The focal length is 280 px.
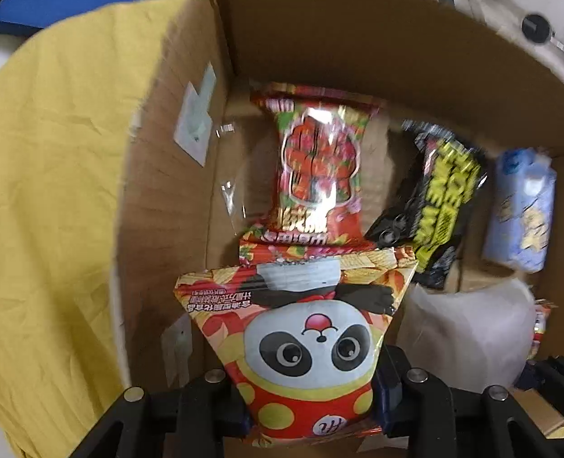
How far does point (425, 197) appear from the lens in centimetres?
16.8

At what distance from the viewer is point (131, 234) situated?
82 millimetres

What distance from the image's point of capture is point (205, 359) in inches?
6.91

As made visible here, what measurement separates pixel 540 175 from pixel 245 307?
246 millimetres

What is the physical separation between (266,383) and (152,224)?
69mm

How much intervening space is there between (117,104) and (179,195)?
0.168ft

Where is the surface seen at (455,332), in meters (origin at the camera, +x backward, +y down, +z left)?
(-0.120, 0.055, -0.092)

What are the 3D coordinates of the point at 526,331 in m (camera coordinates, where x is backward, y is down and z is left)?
(-0.115, 0.063, -0.153)

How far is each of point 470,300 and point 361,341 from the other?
0.108m

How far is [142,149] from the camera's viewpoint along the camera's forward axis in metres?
0.081

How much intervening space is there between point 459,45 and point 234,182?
0.164 m

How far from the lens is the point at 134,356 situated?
0.083 m

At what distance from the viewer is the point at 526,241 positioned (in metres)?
0.154

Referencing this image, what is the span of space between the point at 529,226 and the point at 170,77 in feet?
0.827

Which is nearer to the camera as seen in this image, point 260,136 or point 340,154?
point 340,154

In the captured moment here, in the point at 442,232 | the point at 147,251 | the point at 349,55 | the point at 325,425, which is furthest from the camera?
the point at 442,232

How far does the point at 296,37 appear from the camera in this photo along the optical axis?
0.133 metres

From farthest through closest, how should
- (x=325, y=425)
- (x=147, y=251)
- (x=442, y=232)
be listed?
(x=442, y=232), (x=147, y=251), (x=325, y=425)

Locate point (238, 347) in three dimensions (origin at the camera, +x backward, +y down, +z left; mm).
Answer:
(-72, 33, 13)

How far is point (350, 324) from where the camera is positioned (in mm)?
74

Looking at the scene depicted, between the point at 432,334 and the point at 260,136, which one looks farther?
the point at 260,136

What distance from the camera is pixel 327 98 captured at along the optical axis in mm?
153

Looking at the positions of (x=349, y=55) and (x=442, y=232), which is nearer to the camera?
(x=349, y=55)
